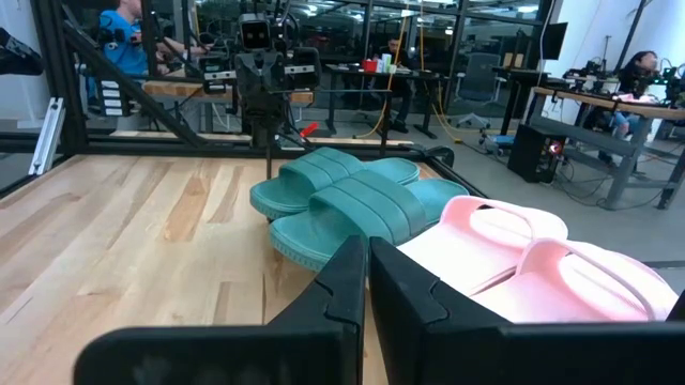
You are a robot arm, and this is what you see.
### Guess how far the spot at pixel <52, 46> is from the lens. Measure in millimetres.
Approximately 593 mm.

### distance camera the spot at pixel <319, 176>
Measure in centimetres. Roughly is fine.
Approximately 42 cm.

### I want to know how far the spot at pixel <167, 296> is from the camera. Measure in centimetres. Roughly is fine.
Approximately 34 cm.

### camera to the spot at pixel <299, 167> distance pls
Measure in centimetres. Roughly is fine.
Approximately 43 cm.

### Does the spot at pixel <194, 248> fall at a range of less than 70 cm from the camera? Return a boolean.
True

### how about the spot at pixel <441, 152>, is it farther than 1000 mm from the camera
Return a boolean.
False

